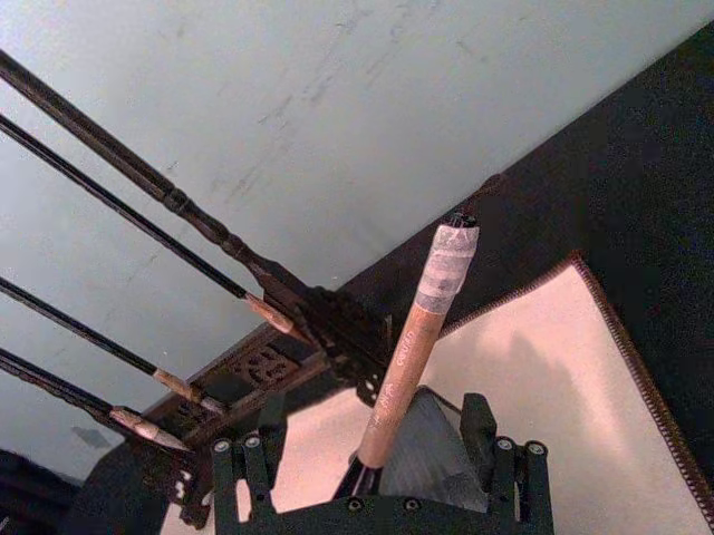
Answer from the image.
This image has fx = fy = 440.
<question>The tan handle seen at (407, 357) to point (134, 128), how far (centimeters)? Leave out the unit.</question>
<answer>36.6</answer>
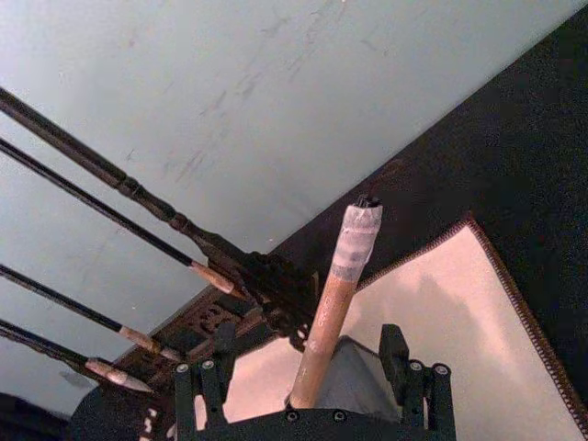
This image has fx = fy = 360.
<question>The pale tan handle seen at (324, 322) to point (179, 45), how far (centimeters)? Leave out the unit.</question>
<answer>30.8</answer>
